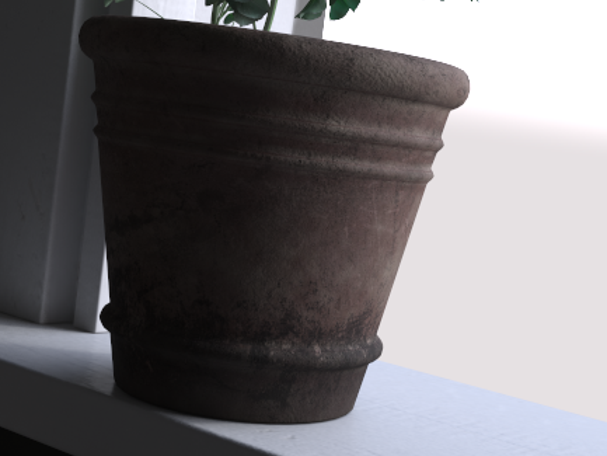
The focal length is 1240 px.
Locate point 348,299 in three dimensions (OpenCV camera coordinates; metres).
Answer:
(0.04, 0.06, 1.12)

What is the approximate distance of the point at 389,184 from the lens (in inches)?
43.5

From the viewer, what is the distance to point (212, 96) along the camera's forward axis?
1.05m

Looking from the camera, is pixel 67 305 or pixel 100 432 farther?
pixel 67 305

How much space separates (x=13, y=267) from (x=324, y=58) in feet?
2.02

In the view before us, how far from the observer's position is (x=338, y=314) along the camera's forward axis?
1.12m

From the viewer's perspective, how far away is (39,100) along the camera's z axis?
1463 mm

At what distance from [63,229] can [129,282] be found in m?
0.35

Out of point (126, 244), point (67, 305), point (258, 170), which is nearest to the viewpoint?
point (258, 170)

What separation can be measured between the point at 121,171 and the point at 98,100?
0.07 m

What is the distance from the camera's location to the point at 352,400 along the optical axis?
119cm

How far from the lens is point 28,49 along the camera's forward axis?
1.48m

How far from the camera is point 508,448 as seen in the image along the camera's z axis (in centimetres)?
115

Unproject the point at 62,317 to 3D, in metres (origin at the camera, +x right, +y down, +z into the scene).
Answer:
(-0.28, 0.11, 1.48)

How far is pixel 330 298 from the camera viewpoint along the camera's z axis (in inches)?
43.6

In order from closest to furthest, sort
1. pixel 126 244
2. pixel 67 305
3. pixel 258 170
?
pixel 258 170 → pixel 126 244 → pixel 67 305

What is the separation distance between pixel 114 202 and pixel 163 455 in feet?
0.76

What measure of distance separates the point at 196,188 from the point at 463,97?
27 cm

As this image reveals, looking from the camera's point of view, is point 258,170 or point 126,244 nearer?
point 258,170

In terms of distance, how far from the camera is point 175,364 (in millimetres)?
1114

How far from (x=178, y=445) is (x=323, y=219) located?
0.77ft

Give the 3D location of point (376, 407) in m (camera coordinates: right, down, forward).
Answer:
(0.07, 0.18, 1.25)

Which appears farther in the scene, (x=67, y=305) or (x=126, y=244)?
(x=67, y=305)
